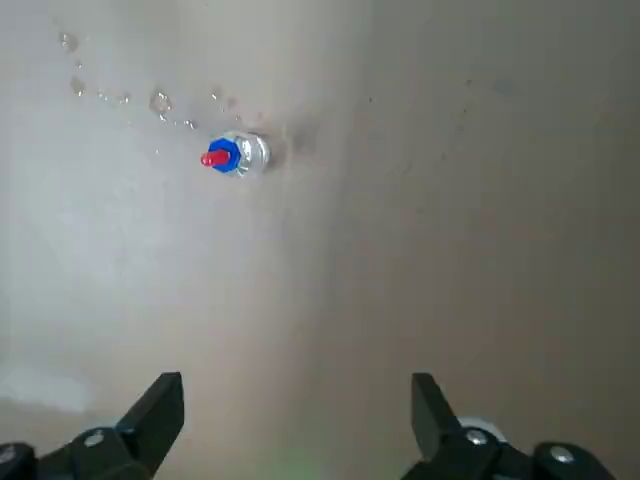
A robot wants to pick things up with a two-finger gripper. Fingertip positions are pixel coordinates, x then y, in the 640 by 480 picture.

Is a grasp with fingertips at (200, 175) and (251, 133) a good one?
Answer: Yes

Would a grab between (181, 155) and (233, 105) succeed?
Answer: No

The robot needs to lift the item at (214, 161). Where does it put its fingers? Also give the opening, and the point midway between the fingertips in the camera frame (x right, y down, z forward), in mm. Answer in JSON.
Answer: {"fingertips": [[204, 129], [242, 183]], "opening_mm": 69, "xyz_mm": [-106, -92, 419]}

